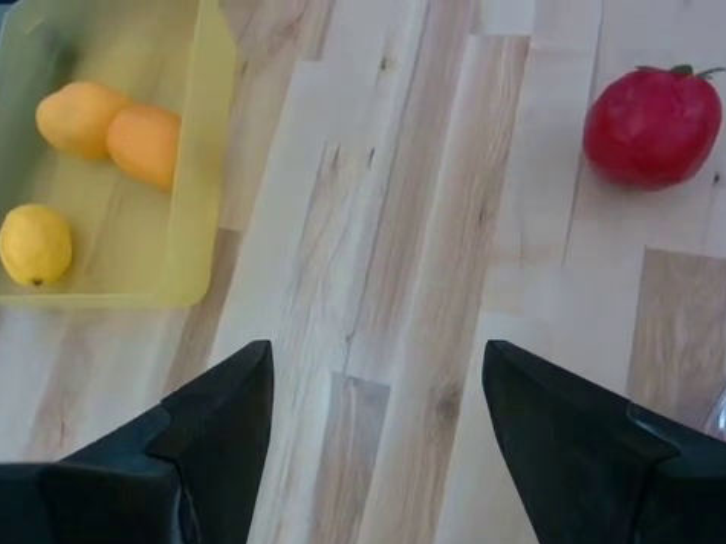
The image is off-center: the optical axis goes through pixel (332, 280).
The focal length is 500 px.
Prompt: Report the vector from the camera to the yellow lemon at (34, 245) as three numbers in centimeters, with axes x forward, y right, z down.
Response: (37.3, -22.7, -2.7)

